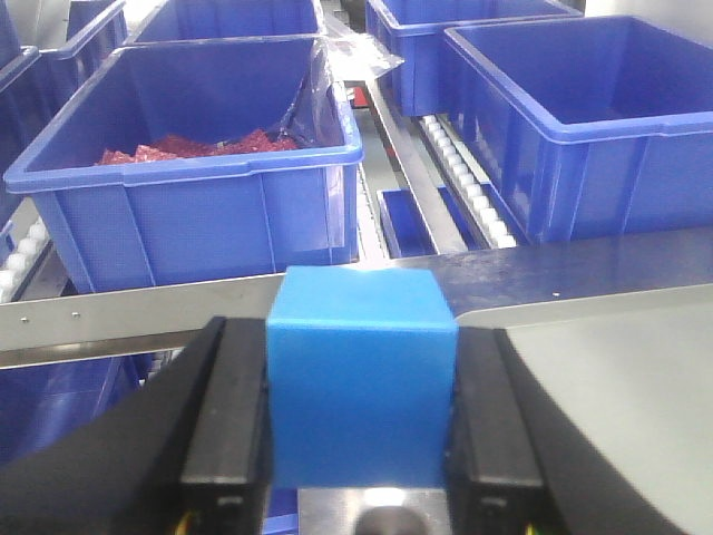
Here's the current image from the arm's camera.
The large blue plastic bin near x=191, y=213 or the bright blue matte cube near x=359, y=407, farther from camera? the large blue plastic bin
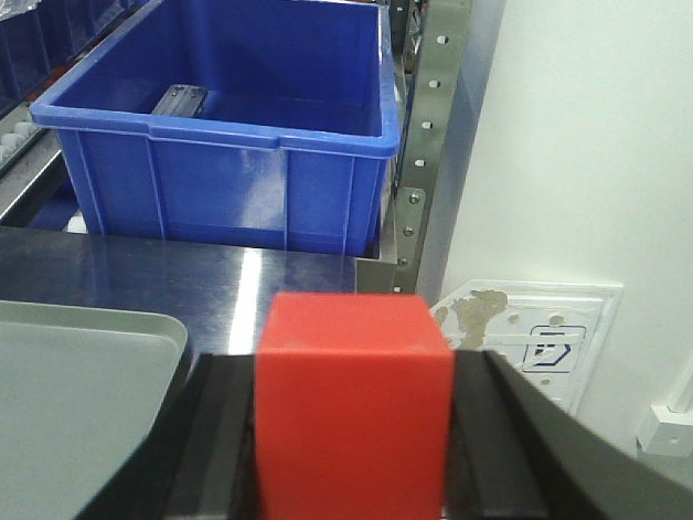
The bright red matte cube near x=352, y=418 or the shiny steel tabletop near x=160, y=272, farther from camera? the shiny steel tabletop
